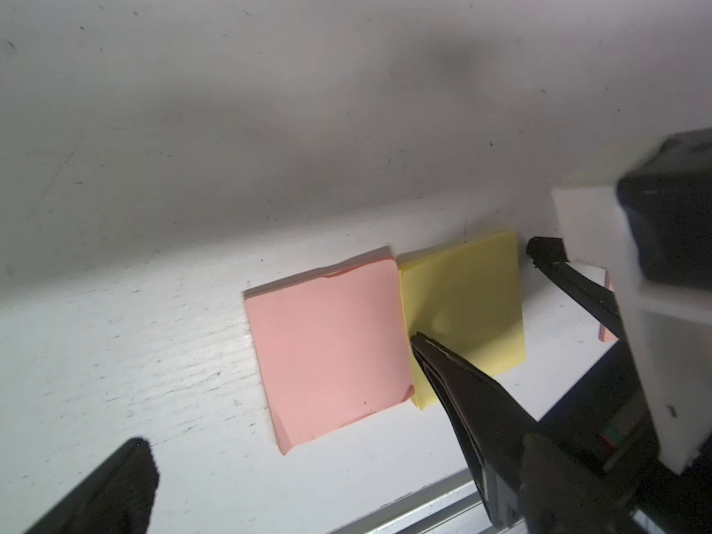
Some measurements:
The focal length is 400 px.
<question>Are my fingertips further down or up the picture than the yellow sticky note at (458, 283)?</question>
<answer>down</answer>
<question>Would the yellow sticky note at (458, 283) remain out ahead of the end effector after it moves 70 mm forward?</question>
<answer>yes</answer>
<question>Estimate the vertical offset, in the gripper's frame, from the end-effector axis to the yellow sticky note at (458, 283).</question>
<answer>down: 37 mm</answer>
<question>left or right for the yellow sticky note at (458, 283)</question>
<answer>right</answer>
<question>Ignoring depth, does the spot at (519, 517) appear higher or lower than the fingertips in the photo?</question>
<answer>lower</answer>
